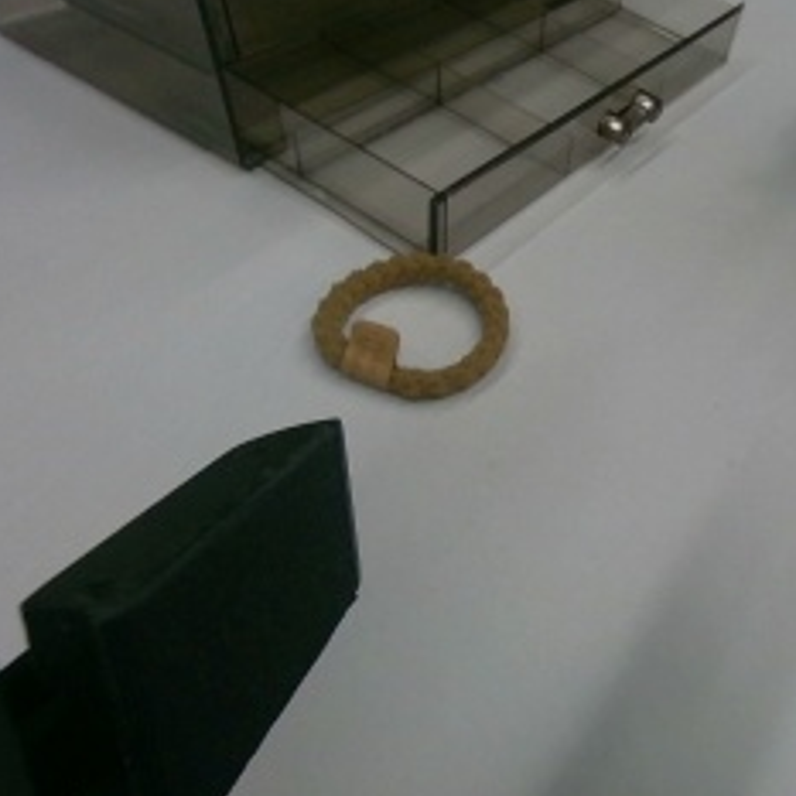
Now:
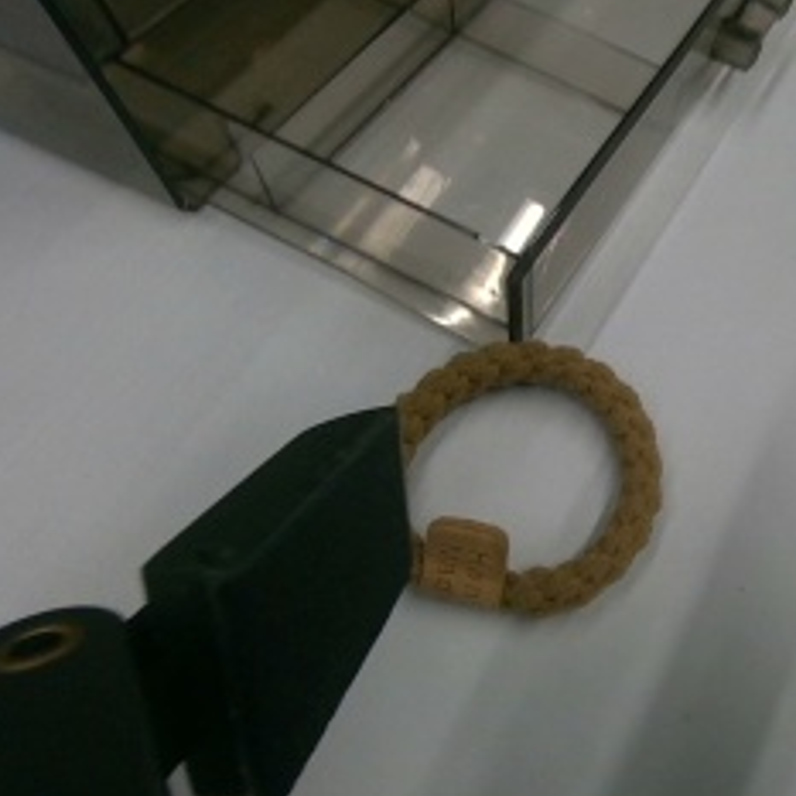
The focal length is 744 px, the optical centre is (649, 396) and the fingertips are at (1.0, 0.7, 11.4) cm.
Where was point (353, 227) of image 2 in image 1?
[352, 190]
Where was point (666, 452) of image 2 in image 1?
[517, 333]
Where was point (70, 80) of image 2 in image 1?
[201, 73]
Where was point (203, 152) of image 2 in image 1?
[263, 140]
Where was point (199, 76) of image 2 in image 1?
[275, 92]
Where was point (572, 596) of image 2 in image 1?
[437, 393]
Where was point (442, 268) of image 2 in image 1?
[403, 222]
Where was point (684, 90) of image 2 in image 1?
[576, 149]
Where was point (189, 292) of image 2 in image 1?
[235, 211]
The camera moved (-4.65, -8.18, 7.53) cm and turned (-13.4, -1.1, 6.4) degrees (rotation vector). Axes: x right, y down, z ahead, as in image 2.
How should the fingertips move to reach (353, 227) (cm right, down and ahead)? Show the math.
Match in image 1: (352, 190)
Lens distortion: small
Corrected for the turn = (352, 190) rotated by (13.4, 1.1, -6.4) degrees = (308, 27)
Parallax in y = 27 - 227 = -200 px
Pixels from centre = 27 - 396 = -369 px
Depth = (focal length * move down - pixels from centre * move ahead) / parallax = (744 * (-8.18) - (-369) * 7.53) / (-200) = (-6085.92 - (-2778.57)) / (-200) = -3307.35 / (-200) = 16.5 cm
Right of the camera = (x - centre x) * depth / focal length = (353 - 649) * 16.5 / 744 = -6.6 cm
Down from the camera = (y - centre y) * depth / focal length = (227 - 396) * 16.5 / 744 = -3.7 cm
From the fingertips = (right, down, depth) - fingertips = (-6.6, -3.7, 16.5) - (1.0, 0.7, 11.4) = (-7.6, -4.4, 5.1) cm
If I closed now, would that point be between the fingertips? no
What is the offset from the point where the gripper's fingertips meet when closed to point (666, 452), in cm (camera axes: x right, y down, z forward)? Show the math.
Match in image 1: (517, 333)
Lens distortion: small
Corrected for the turn = (517, 333) rotated by (13.4, 1.1, -6.4) degrees = (509, 167)
Parallax in y = 167 - 452 = -285 px
Pixels from centre = 167 - 396 = -229 px
Depth = (focal length * move down - pixels from centre * move ahead) / parallax = (744 * (-8.18) - (-229) * 7.53) / (-285) = (-6085.92 - (-1724.37)) / (-285) = -4361.55 / (-285) = 15.3 cm
Right of the camera = (x - centre x) * depth / focal length = (666 - 649) * 15.3 / 744 = 0.3 cm
Down from the camera = (y - centre y) * depth / focal length = (452 - 396) * 15.3 / 744 = 1.2 cm
From the fingertips = (right, down, depth) - fingertips = (0.3, 1.2, 15.3) - (1.0, 0.7, 11.4) = (-0.7, 0.5, 3.9) cm
If I closed now, would that point be between the fingertips? no
